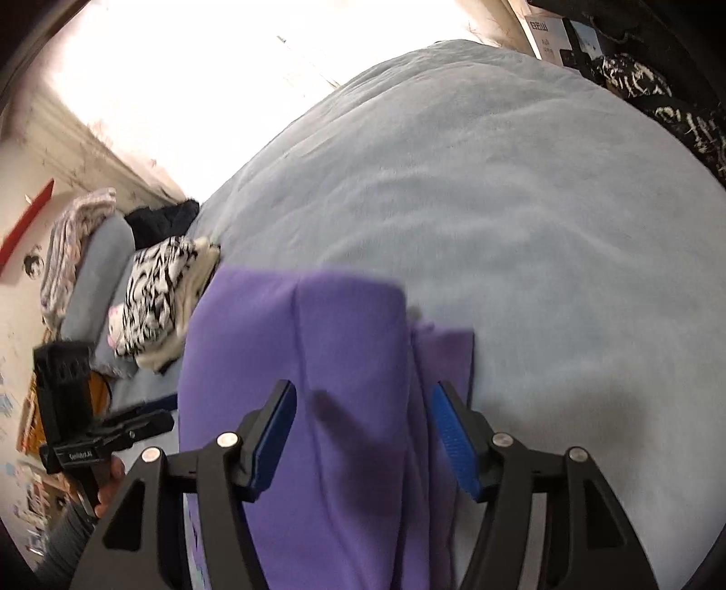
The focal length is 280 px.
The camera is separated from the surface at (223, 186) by 42.8 inches.
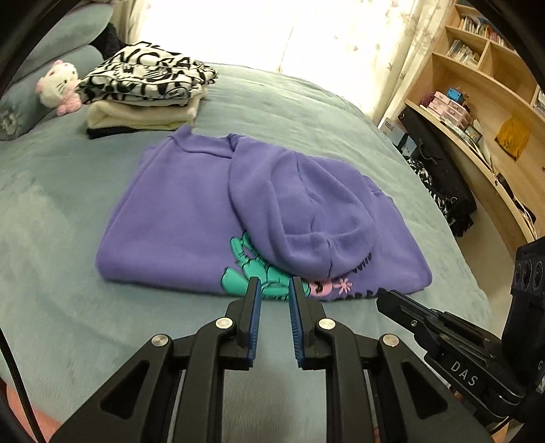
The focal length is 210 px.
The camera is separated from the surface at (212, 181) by 11.2 inches.
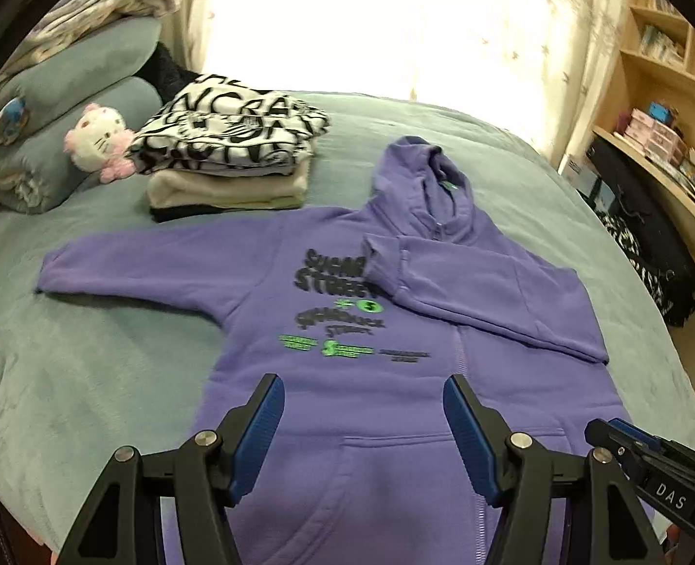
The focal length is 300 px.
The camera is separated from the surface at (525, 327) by 12.8 inches.
